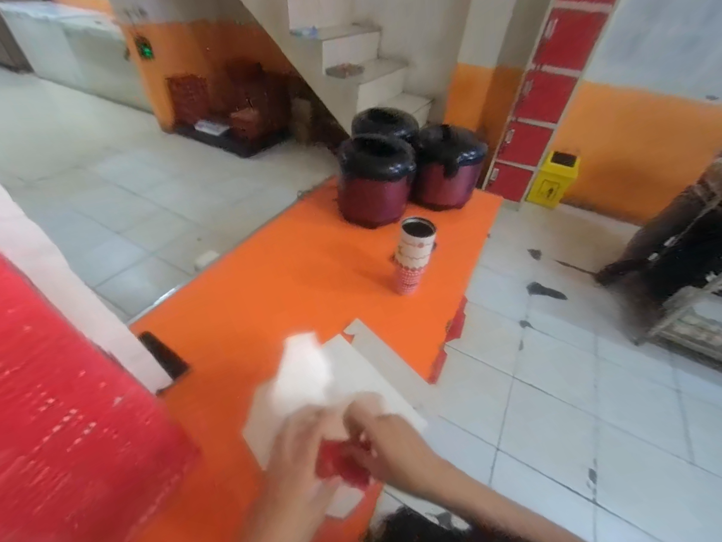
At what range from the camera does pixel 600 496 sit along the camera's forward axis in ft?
4.42

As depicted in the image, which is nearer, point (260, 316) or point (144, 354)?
point (144, 354)

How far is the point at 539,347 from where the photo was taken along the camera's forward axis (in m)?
1.68

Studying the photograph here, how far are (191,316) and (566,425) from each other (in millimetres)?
1720

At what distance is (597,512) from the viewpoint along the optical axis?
1.19 metres

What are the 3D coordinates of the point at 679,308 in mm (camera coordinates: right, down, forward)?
(1655, 192, 1597)

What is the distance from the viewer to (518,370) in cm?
162.4

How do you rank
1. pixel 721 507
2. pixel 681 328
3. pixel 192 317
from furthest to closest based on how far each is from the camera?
pixel 681 328 > pixel 721 507 > pixel 192 317

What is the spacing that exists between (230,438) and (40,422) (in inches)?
18.24

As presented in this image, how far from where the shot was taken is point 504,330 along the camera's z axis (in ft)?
5.61

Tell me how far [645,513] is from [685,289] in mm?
1043

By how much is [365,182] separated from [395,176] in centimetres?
10.5

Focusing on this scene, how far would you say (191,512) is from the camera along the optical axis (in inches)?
19.48

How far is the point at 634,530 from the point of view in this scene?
114.8cm

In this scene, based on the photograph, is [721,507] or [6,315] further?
[721,507]

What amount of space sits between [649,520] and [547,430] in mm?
464

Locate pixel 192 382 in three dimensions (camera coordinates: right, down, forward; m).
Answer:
(-0.376, 0.248, 0.685)

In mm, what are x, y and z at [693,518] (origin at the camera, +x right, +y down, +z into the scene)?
(1373, 1022, 1270)

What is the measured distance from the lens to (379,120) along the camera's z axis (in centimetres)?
115.6

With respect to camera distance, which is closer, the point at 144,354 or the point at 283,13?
the point at 144,354

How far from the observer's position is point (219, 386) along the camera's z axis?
2.330 ft

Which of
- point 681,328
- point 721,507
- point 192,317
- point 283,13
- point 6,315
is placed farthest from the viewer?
point 283,13

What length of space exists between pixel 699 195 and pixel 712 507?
1.47 metres
